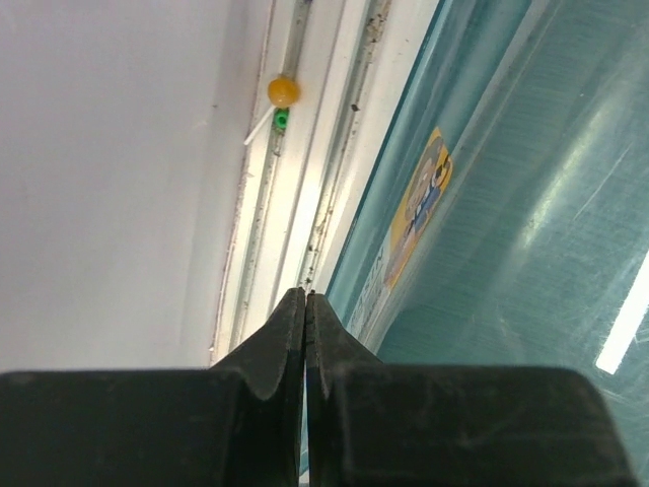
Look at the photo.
From where the picture was taken, the surface at [443, 320] is about 22.6 cm away.
Between the surface at [586, 316] and the surface at [211, 263], the one more in the foreground is the surface at [586, 316].
In the comparison between the surface at [91, 449] and the surface at [297, 156], the closer to the camera is the surface at [91, 449].
Out of the surface at [52, 380] and the surface at [246, 298], the one further from the camera is the surface at [246, 298].
The surface at [52, 380] lies at a distance from the surface at [246, 298] of about 24.7 cm.
